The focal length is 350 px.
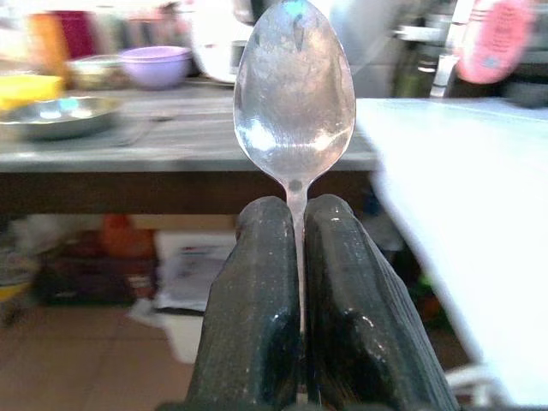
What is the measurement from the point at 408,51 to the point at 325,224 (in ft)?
2.976

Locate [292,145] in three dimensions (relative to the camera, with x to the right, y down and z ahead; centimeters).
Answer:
(0.5, -1.8, 11.6)

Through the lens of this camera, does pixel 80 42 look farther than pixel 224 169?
Yes

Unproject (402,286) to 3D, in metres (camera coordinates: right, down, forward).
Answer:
(0.024, 0.017, 0.067)

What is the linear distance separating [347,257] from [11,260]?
4.098ft

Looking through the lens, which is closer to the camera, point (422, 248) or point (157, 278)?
point (422, 248)

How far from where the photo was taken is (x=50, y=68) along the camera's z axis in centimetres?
77.4

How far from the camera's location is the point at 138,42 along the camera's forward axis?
0.849 meters

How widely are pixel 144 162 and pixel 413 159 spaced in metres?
0.321

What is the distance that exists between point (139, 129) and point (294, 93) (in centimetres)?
46.1

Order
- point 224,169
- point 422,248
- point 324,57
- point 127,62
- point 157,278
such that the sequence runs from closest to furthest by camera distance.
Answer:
point 324,57 < point 422,248 < point 224,169 < point 127,62 < point 157,278

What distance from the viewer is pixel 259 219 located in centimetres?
7.8

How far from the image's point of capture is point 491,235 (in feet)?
0.862

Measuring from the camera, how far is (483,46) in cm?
61.5

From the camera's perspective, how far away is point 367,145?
1.494 ft

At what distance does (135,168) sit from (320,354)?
40.8 cm

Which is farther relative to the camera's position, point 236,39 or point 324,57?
point 236,39

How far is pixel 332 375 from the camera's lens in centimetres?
6.3

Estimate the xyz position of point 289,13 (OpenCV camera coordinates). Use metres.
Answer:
(0.004, -0.061, 0.113)

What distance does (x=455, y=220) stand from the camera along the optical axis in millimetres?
283

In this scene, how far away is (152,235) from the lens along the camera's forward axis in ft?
3.516

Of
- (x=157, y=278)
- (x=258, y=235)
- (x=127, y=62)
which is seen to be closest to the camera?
(x=258, y=235)

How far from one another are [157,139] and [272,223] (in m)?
0.444
